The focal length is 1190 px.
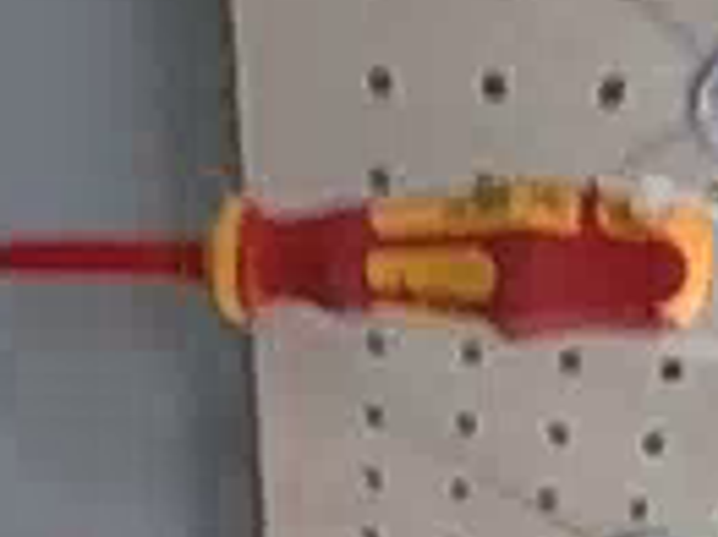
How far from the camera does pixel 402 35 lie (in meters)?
0.314

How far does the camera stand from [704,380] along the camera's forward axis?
36.2 cm

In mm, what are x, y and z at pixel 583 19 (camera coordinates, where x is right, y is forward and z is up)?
(53, 306, 59)

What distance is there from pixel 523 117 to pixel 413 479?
13.7cm

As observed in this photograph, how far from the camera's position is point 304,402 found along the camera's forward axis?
38.9 cm

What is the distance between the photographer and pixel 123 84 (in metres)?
0.365

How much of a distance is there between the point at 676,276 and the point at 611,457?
0.160 meters

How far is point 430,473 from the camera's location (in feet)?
1.309

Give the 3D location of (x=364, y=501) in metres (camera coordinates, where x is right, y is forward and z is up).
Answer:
(0.001, 0.411, -0.082)

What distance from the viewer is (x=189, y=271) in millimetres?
263

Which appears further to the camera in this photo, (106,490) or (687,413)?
(106,490)

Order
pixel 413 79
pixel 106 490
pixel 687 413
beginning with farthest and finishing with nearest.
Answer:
pixel 106 490, pixel 687 413, pixel 413 79

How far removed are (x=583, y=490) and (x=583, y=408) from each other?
3.6 centimetres

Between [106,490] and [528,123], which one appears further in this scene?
[106,490]

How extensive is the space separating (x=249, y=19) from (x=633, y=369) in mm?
152

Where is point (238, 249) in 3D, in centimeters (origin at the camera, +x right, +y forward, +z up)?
(-2.6, 25.4, 0.4)

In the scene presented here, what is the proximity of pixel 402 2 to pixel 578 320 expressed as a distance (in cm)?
10.6

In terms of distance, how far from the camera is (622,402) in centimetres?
37.1

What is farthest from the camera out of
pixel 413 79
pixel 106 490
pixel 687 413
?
pixel 106 490

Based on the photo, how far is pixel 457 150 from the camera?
33.1 centimetres

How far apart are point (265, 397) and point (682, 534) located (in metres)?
0.144

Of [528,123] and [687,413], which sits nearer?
[528,123]

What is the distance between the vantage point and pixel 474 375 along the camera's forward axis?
37.3 cm
